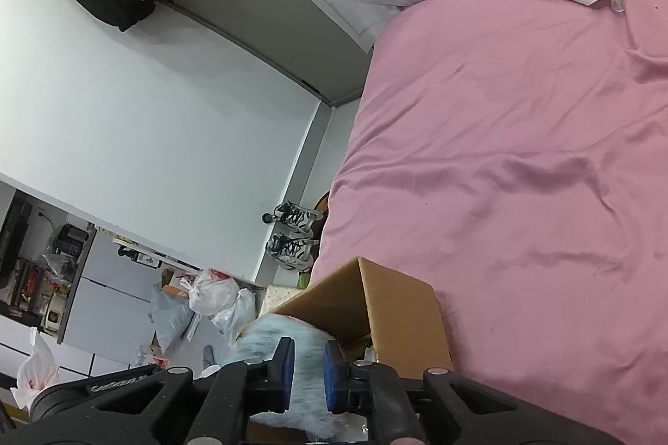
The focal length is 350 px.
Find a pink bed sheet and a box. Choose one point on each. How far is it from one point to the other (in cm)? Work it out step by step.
Pink bed sheet: pixel (504, 172), depth: about 22.5 cm
Box: pixel (409, 316), depth: about 20.2 cm
Gap across the image: about 13.4 cm
Depth gap = 22.5 - 20.2 = 2.3 cm
Straight-line distance = sqrt(gap across the image^2 + depth gap^2) = sqrt(13.4^2 + 2.3^2) = 13.6 cm
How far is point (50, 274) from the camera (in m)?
1.987
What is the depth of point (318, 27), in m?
1.061
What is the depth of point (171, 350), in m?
2.008
